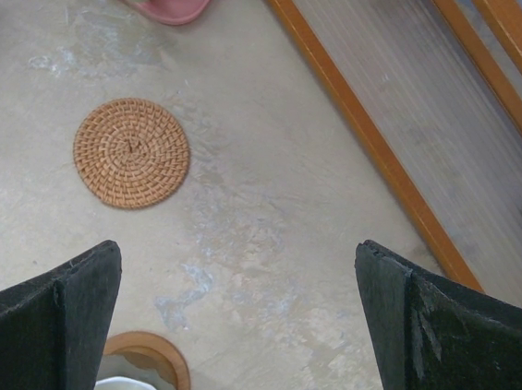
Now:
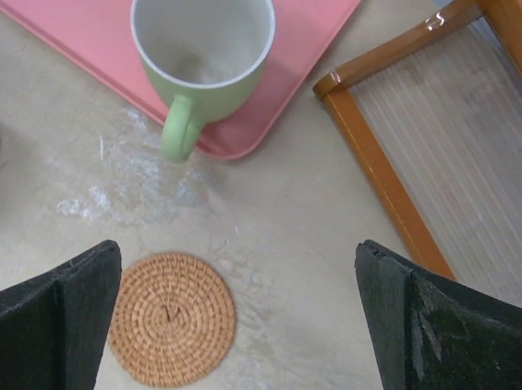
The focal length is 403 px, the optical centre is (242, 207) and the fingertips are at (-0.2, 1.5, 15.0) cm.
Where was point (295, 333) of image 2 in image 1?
[240, 165]
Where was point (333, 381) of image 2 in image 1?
[275, 204]
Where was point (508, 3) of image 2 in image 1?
out of view
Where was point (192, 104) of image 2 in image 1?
out of view
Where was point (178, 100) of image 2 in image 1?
out of view
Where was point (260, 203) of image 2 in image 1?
[205, 62]
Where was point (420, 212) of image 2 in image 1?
[338, 71]
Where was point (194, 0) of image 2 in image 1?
out of view
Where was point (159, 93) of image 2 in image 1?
out of view
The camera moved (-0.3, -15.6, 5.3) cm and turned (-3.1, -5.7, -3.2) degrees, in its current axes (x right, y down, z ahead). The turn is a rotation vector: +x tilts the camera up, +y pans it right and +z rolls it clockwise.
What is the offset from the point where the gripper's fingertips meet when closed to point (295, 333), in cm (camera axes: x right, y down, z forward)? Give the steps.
Match in image 1: (240, 165)
Lens distortion: small
Corrected for the turn = (240, 165) rotated by (3.1, 5.7, 3.2) degrees = (283, 144)
Disparity in y = 144 − 333 = -189 px
Pixels from centre = 144 − 207 = -63 px
Depth = (focal length × move down − pixels from centre × move ahead) / disparity = (403 × (-15.6) − (-63) × 5.3) / (-189) = (-6286.8 − (-333.9)) / (-189) = -5952.9 / (-189) = 31.5 cm
Right of the camera = (x − centre x) × depth / focal length = (295 − 242) × 31.5 / 403 = 4.1 cm
Down from the camera = (y − centre y) × depth / focal length = (333 − 207) × 31.5 / 403 = 9.8 cm
From the fingertips = (right, down, depth) − fingertips = (4.1, 9.8, 31.5) − (-0.2, 1.5, 15.0) = (4.3, 8.3, 16.5) cm
Between the fingers? no
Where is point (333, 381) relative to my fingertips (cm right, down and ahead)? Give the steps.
Match in image 1: (275, 204)
Lens distortion: small
Corrected for the turn = (275, 204) rotated by (3.1, 5.7, 3.2) degrees = (317, 185)
Disparity in y = 185 − 381 = -196 px
Pixels from centre = 185 − 207 = -22 px
Depth = (focal length × move down − pixels from centre × move ahead) / disparity = (403 × (-15.6) − (-22) × 5.3) / (-196) = (-6286.8 − (-116.6)) / (-196) = -6170.2 / (-196) = 31.5 cm
Right of the camera = (x − centre x) × depth / focal length = (333 − 242) × 31.5 / 403 = 7.1 cm
Down from the camera = (y − centre y) × depth / focal length = (381 − 207) × 31.5 / 403 = 13.6 cm
From the fingertips = (right, down, depth) − fingertips = (7.1, 13.6, 31.5) − (-0.2, 1.5, 15.0) = (7.3, 12.1, 16.5) cm
Between the fingers? no
